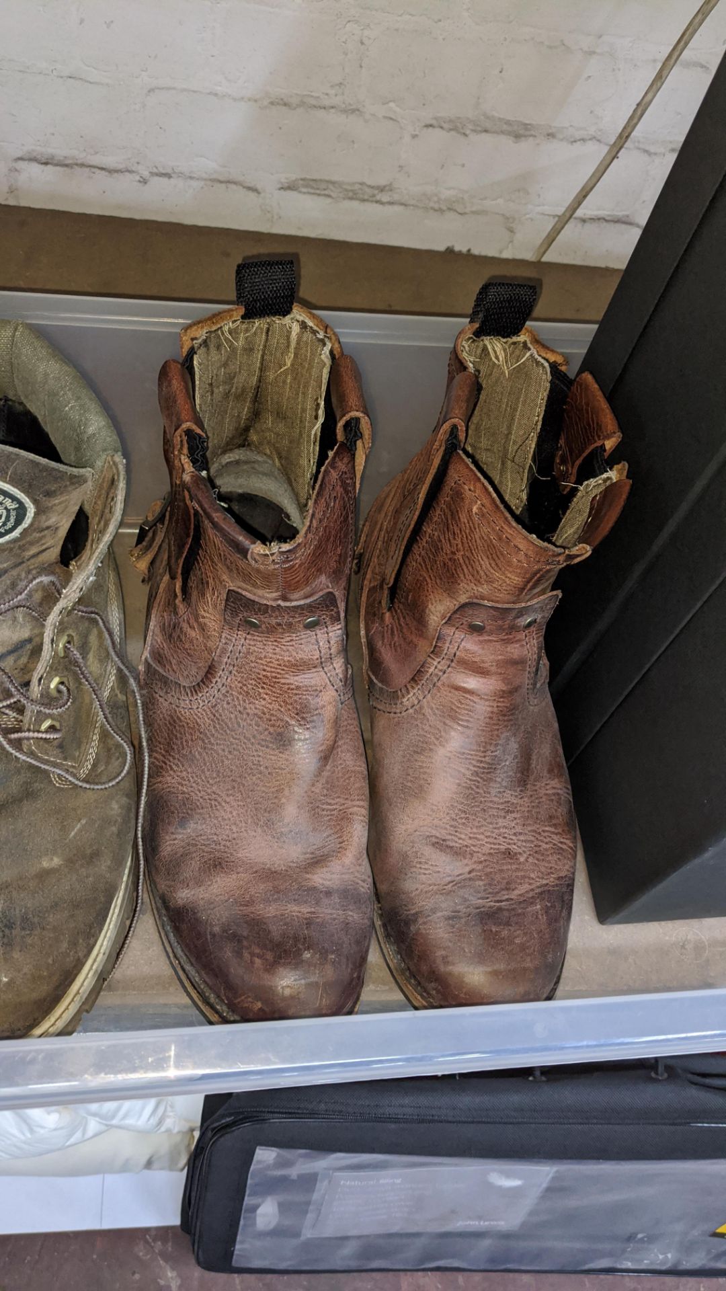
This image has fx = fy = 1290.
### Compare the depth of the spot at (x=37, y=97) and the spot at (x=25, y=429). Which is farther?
The spot at (x=37, y=97) is the more distant one.

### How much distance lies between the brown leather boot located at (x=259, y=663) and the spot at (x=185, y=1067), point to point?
Roughly 16.9 cm in a straight line.

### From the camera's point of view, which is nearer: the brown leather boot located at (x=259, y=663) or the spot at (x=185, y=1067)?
That's the spot at (x=185, y=1067).

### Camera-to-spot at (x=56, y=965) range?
52.7 cm from the camera.

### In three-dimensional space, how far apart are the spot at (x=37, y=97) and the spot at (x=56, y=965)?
Straight line: 51.4 cm.

